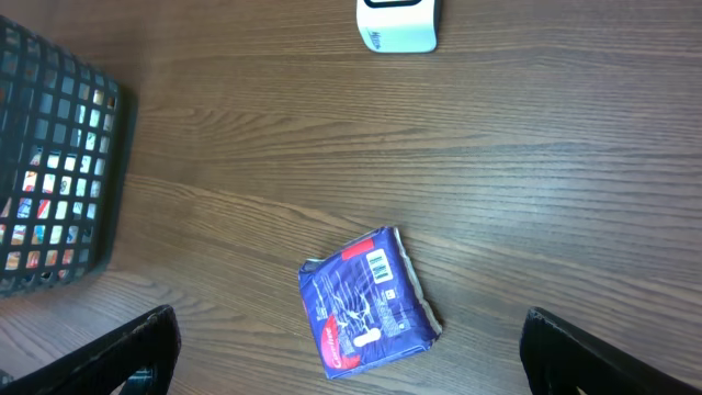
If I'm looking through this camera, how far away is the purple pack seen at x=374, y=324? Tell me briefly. Estimated at 35.7 centimeters.
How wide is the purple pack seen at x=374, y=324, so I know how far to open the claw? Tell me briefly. The purple pack seen at x=374, y=324: about 12.6 centimeters.
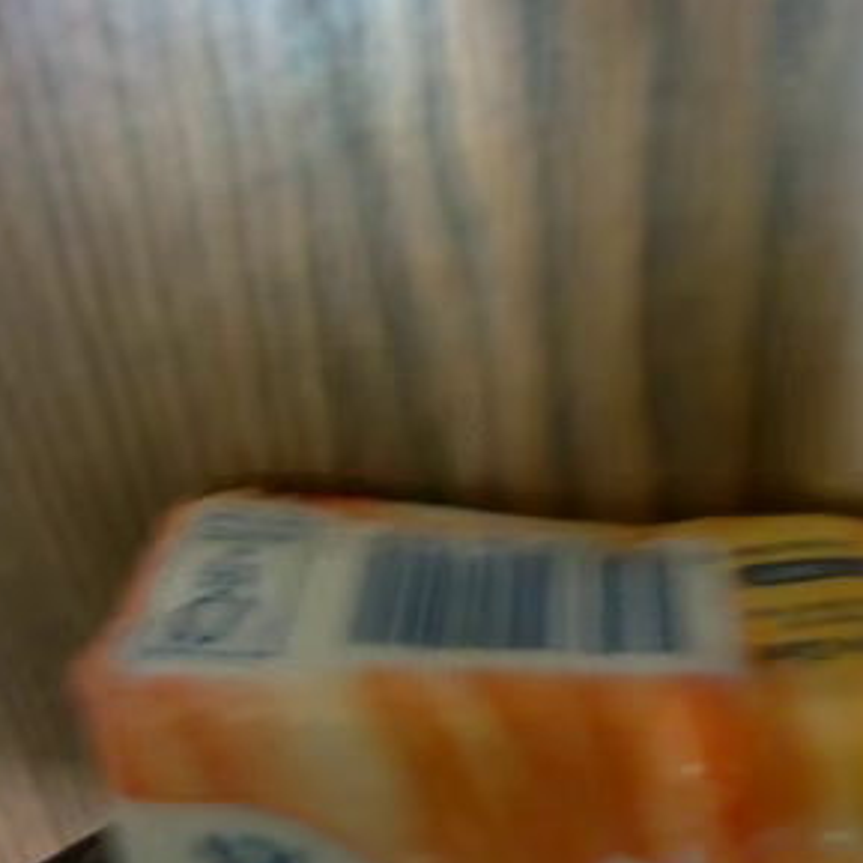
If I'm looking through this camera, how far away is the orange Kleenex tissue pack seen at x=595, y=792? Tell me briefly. Estimated at 7.1 centimeters.
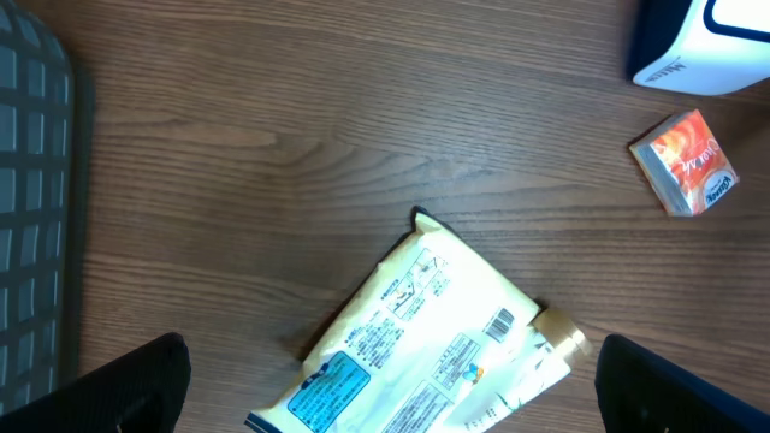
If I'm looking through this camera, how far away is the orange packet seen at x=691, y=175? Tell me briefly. Estimated at 31.7 centimeters.
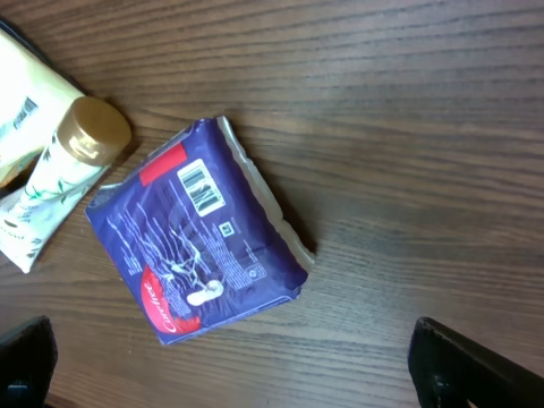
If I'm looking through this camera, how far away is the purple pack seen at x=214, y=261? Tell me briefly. Estimated at 23.8 centimeters.
